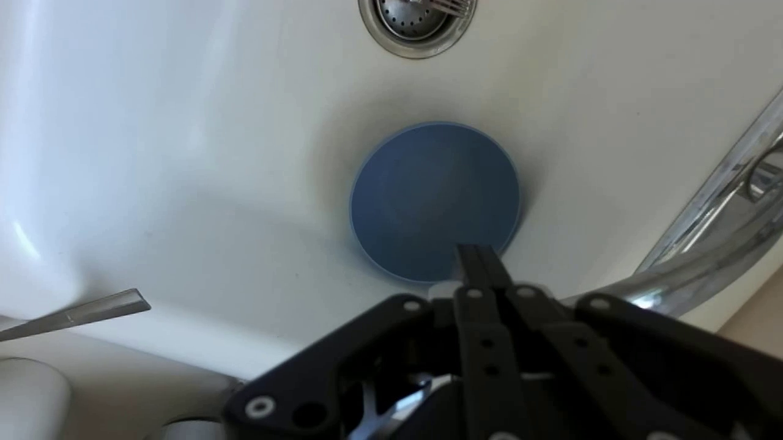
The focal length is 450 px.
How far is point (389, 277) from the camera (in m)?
0.485
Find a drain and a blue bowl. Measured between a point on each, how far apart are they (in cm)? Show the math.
Drain: at (410, 22), depth ≈ 43.7 cm
Blue bowl: at (436, 198), depth ≈ 49.1 cm
Gap across the image ≈ 17.1 cm
Depth gap = 49.1 − 43.7 = 5.4 cm
Distance = √(gap across the image² + depth gap²) = √(17.1² + 5.4²) = 17.9 cm
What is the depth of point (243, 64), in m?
0.427
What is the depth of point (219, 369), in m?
0.346
